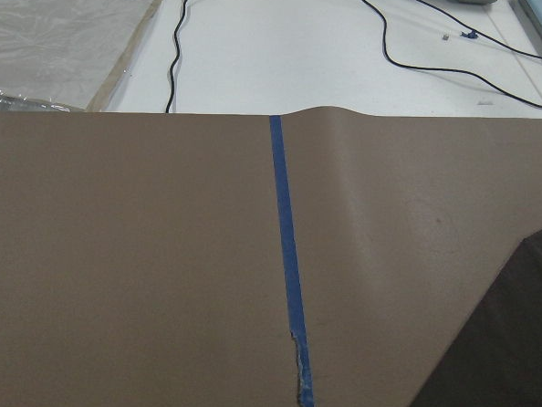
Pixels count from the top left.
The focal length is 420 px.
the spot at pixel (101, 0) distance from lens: 634 millimetres
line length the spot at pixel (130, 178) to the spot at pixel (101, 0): 438 millimetres
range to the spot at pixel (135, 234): 306 millimetres
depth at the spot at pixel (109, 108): 516 millimetres
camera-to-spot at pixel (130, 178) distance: 334 millimetres
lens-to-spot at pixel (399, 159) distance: 370 millimetres
